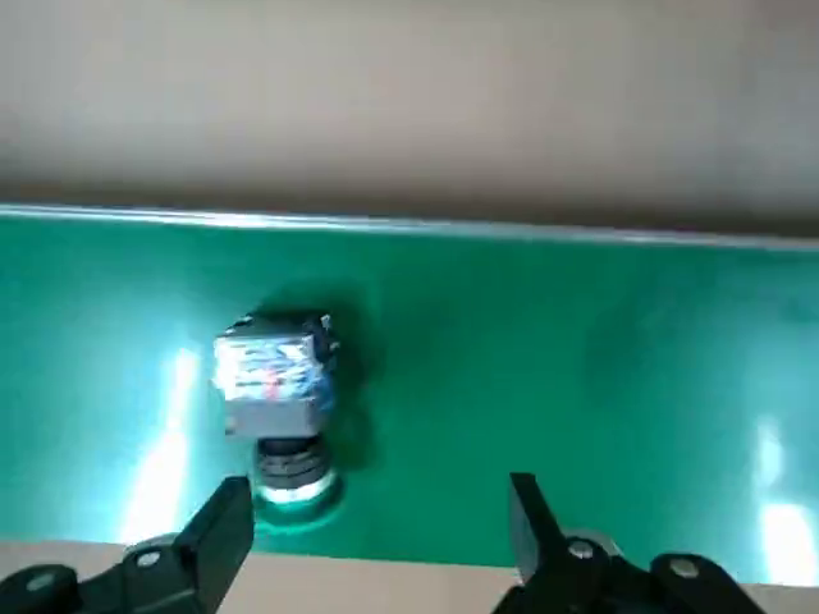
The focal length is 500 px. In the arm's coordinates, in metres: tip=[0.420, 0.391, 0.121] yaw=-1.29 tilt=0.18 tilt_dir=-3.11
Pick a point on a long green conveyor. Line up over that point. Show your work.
Long green conveyor: pixel (644, 376)
Going straight down, the gripper lands at: (395, 408)
Error right in the picture ≈ 0.099 m
Error up in the picture ≈ 0.014 m
Picture right, in the arm's axes = (cos(yaw), sin(yaw)) = (cos(-1.29), sin(-1.29)) = (0.277, -0.961)
Picture up, in the arm's axes = (-sin(yaw), cos(yaw)) = (0.961, 0.277)
Move = error right × picture right + error up × picture up = 0.099 × (0.277, -0.961) + 0.014 × (0.961, 0.277) = (0.041, -0.091) m
Target = tip + move = (0.420, 0.391) + (0.041, -0.091) = (0.461, 0.300) m
Distance to move = √(0.041² + (-0.091)²) = 0.100 m
Lined up to begin with (within 0.02 m)? 0.100 ≥ 0.02, so no
